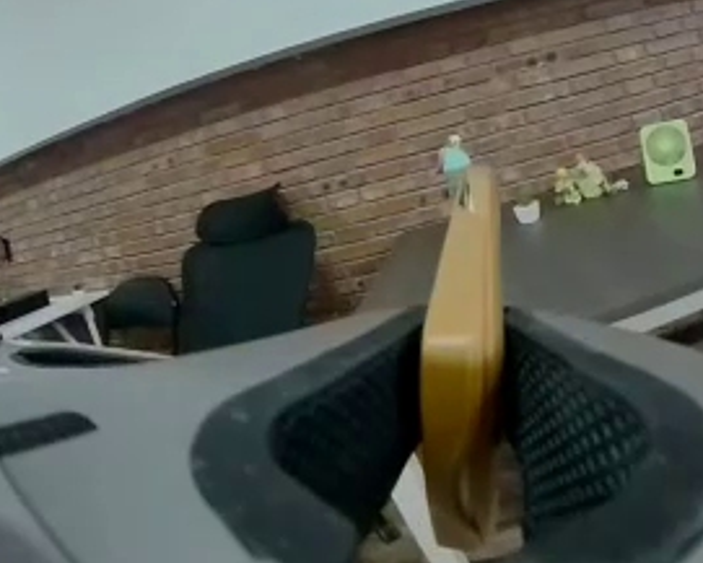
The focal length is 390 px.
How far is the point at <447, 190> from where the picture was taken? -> 1261 mm
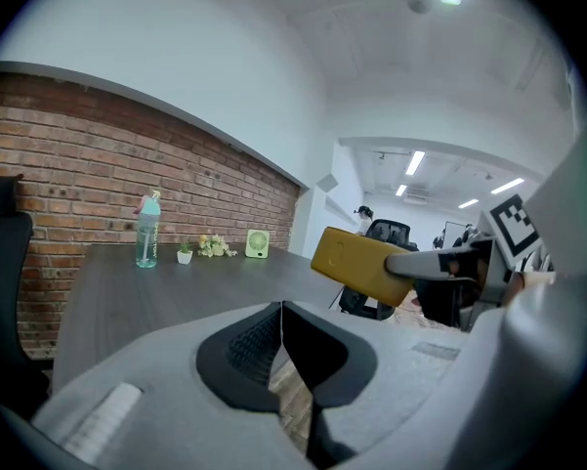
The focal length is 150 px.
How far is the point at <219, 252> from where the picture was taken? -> 720 mm
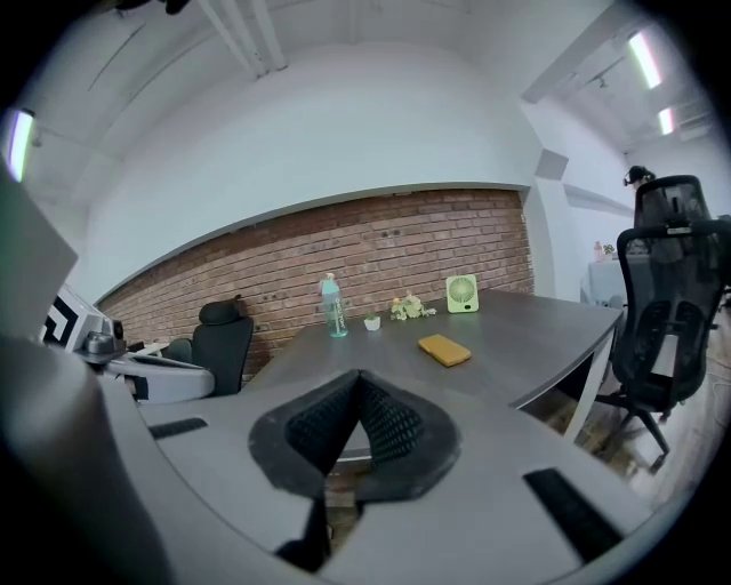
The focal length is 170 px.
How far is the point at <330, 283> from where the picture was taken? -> 708 mm
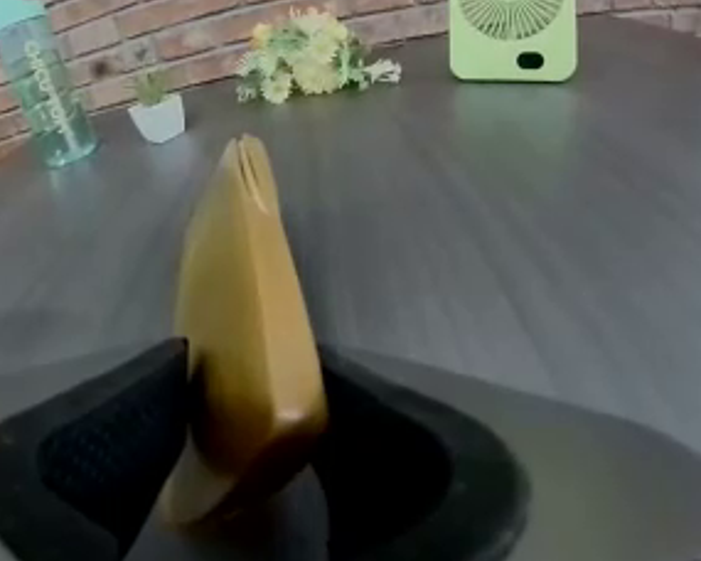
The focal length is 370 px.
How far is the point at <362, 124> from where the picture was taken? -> 325 mm
